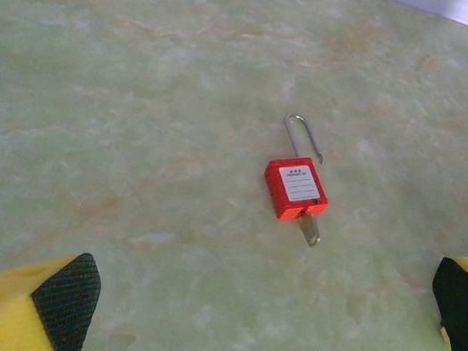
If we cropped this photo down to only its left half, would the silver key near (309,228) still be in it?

no

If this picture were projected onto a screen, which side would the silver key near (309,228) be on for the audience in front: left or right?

right

